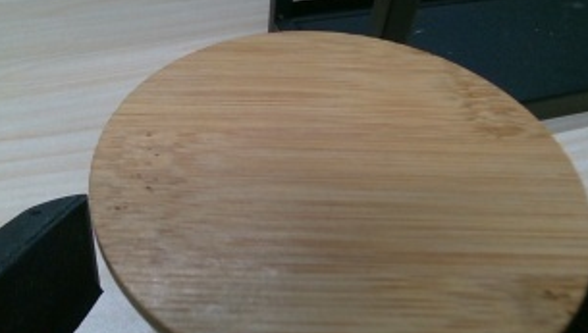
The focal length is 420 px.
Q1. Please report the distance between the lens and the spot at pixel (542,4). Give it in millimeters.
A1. 264 millimeters.

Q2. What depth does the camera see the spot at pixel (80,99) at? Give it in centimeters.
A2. 20.3 centimeters.

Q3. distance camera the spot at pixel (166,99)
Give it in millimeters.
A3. 75 millimeters.

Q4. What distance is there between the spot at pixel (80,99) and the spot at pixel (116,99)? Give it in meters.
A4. 0.018 meters.

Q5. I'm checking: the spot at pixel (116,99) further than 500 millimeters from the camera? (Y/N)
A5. N.

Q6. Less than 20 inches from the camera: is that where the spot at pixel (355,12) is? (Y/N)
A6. Y.

